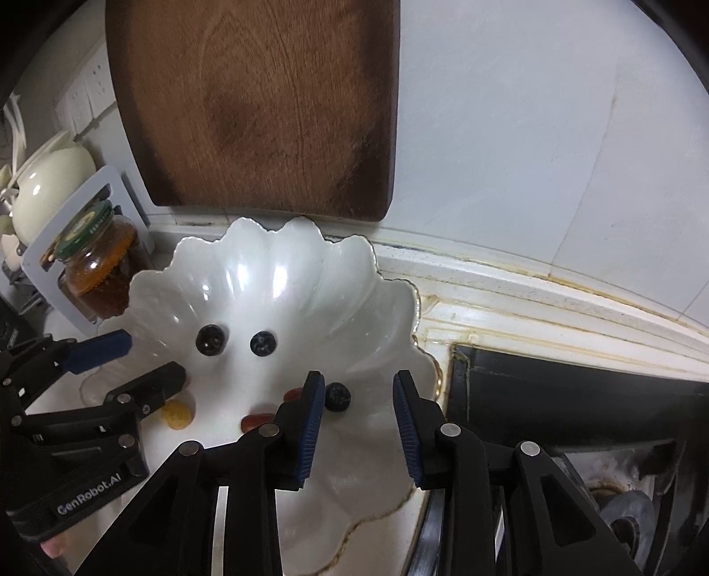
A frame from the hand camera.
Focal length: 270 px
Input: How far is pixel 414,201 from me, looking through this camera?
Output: Estimated at 20.3 centimetres.
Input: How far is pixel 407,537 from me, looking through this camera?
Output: Estimated at 13.8 centimetres.
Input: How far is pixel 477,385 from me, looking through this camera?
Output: Estimated at 20.2 centimetres.
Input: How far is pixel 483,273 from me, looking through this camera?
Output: Estimated at 22.5 centimetres.
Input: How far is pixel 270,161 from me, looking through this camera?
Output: Estimated at 16.8 centimetres.
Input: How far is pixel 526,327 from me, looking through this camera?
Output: Estimated at 23.4 centimetres.
